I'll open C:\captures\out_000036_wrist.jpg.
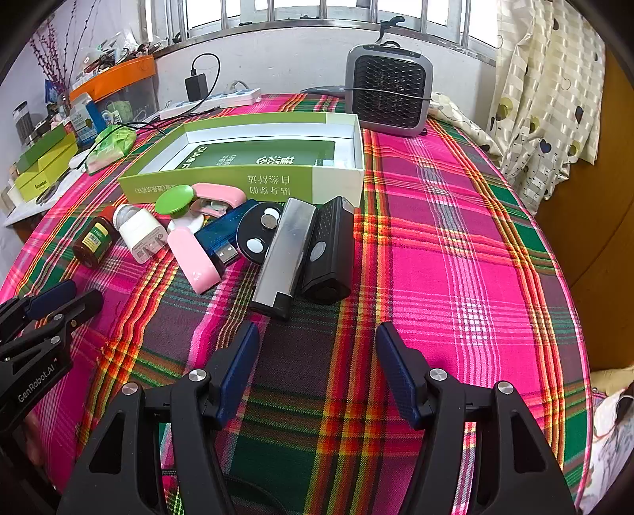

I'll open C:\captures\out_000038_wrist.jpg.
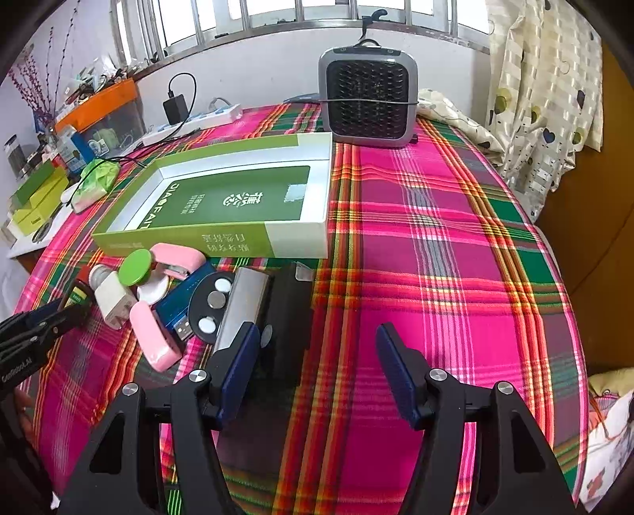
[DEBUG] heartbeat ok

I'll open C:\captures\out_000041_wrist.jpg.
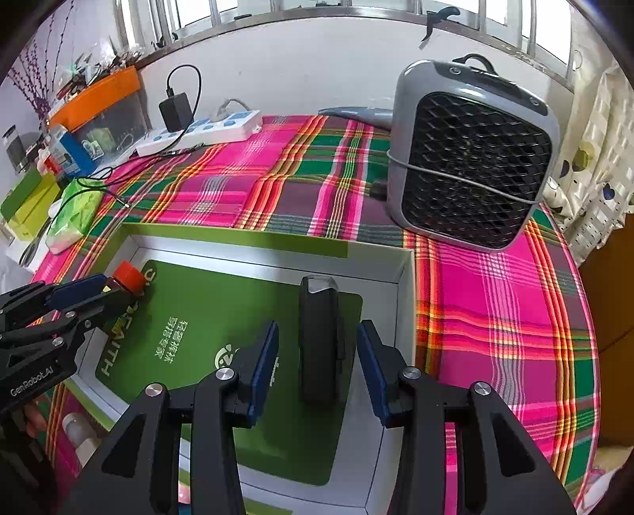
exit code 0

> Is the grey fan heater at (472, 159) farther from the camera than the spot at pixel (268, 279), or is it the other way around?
spot at pixel (268, 279)
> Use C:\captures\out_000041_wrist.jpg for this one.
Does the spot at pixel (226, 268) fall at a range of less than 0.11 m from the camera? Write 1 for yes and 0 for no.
0
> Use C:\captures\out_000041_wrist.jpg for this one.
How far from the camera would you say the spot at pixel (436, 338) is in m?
0.131
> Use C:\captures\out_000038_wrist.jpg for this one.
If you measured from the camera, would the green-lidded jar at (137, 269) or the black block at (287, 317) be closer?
black block
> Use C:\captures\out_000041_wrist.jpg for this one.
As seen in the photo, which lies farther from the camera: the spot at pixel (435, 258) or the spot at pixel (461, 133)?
spot at pixel (435, 258)
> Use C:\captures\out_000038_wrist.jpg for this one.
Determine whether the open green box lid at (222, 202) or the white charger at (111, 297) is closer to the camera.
white charger
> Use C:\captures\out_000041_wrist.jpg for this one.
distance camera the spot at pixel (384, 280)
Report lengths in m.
0.154
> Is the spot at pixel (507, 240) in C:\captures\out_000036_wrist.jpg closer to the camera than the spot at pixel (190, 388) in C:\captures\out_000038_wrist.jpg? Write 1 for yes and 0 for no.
0
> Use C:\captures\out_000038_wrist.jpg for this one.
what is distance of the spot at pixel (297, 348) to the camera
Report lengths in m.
0.113
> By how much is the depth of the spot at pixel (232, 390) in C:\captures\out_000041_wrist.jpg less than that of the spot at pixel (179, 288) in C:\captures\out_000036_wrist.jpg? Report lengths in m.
0.068
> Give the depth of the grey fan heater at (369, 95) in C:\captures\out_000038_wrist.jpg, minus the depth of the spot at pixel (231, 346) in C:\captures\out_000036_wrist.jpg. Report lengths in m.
0.129
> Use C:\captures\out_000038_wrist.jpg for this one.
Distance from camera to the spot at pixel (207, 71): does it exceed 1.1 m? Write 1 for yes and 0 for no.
0
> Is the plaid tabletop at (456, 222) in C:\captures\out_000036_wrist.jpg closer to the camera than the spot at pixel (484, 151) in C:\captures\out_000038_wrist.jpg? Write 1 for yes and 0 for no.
1
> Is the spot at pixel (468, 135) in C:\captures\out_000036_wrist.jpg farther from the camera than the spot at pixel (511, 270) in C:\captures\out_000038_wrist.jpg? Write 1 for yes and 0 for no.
1
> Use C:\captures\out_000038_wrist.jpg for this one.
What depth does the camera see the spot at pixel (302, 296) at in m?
0.127
